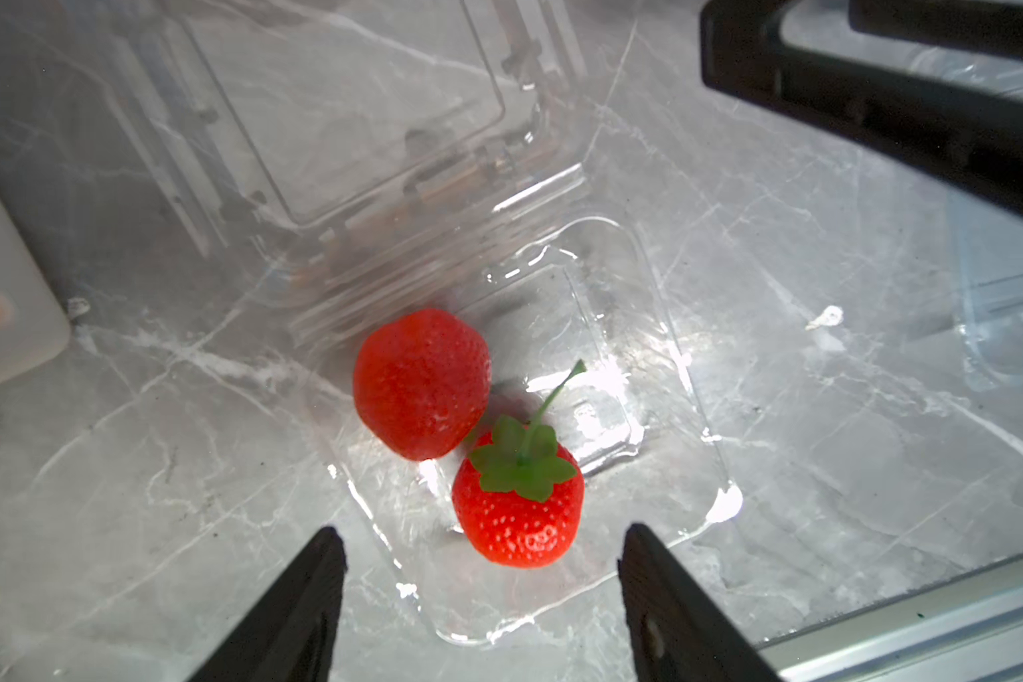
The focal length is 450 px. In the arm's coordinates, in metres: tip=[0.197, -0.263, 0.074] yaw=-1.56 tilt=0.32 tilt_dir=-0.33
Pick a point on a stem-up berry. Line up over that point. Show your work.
Stem-up berry: pixel (517, 506)
Where the gripper would land: (475, 466)
Offset right in the picture ≈ 0.011 m
Offset up in the picture ≈ -0.008 m
Picture right, in the arm's axes = (cos(yaw), sin(yaw)) = (cos(-1.56), sin(-1.56)) = (0.011, -1.000)
Picture up, in the arm's axes = (-sin(yaw), cos(yaw)) = (1.000, 0.011)
Move = offset right × picture right + offset up × picture up = 0.011 × (0.011, -1.000) + (-0.008) × (1.000, 0.011) = (-0.008, -0.011) m
Goal = tip + move = (0.197, -0.263) + (-0.008, -0.011) = (0.189, -0.274) m
Length of the move = √((-0.008)² + (-0.011)²) = 0.014 m
Lined up already (within 0.02 m)? 0.014 < 0.02, so yes
